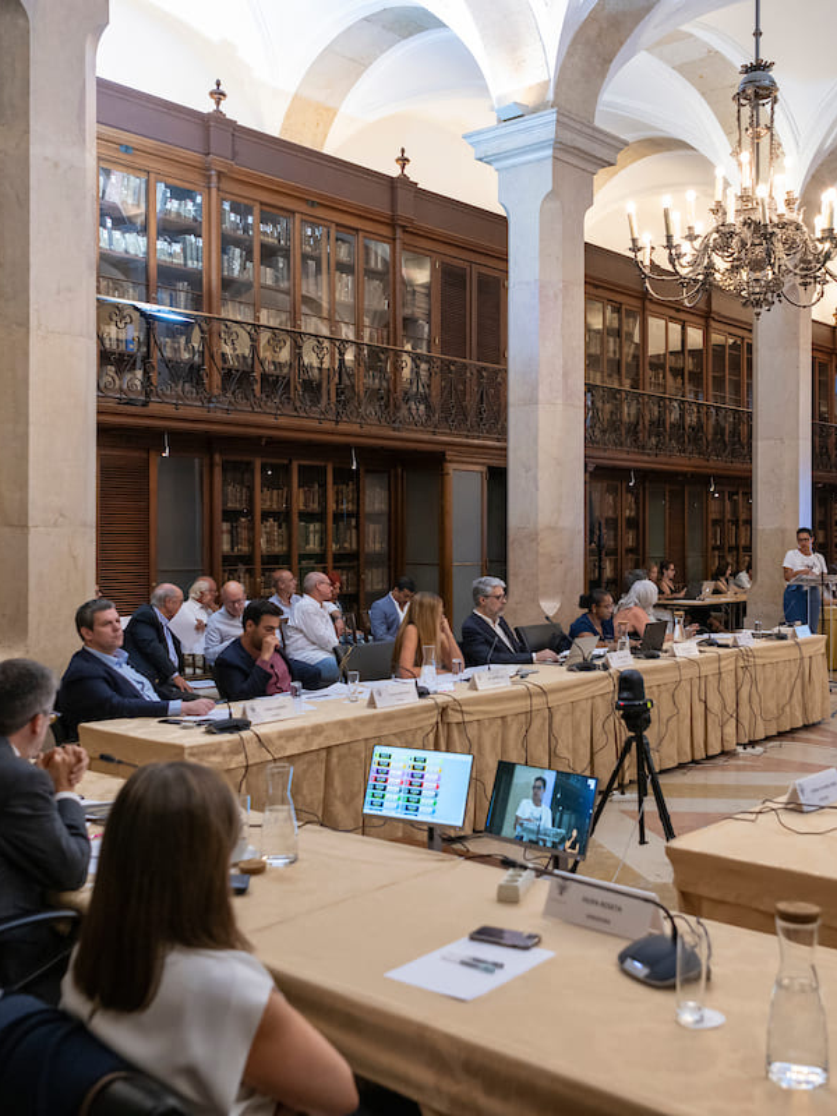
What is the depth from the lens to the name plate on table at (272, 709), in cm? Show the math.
Edge pixels: (242, 713), (296, 704)
Physical size parallel to the image plane ≈ 24.8 cm
Size in pixels = √((296 - 242)² + (713 - 704)²) = 55 px
Focal length ≈ 1070 px
Distance = focal length · physical size / size in pixels = 1070 · 24.8 / 55 = 482.5 cm
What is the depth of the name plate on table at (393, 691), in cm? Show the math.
Edge pixels: (368, 700), (417, 692)
Physical size parallel to the image plane ≈ 24.3 cm
Size in pixels = √((417 - 368)² + (700 - 692)²) = 50 px
Distance = focal length · physical size / size in pixels = 1070 · 24.3 / 50 = 520.0 cm
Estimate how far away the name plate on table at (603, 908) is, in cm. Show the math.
Edge pixels: (547, 893), (662, 924)
Physical size parallel to the image plane ≈ 26.4 cm
Size in pixels = √((662 - 547)² + (924 - 893)²) = 119 px
Distance = focal length · physical size / size in pixels = 1070 · 26.4 / 119 = 237.4 cm
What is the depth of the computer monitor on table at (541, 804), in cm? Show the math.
Edge pixels: (491, 799), (591, 819)
Physical size parallel to the image plane ≈ 29.8 cm
Size in pixels = √((591 - 491)² + (819 - 799)²) = 102 px
Distance = focal length · physical size / size in pixels = 1070 · 29.8 / 102 = 312.6 cm
